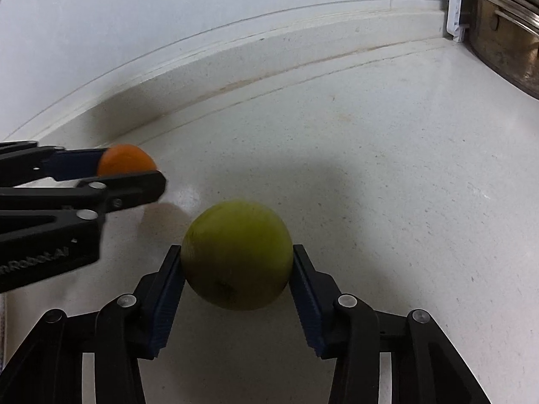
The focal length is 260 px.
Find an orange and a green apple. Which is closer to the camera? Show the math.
Orange: at (125, 160), depth ≈ 15.0 cm
Green apple: at (238, 254), depth ≈ 9.2 cm
Compare the depths: 9.2 < 15.0
Answer: green apple
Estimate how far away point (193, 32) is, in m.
0.213
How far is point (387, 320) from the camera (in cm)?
6.6
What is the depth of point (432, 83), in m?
0.203
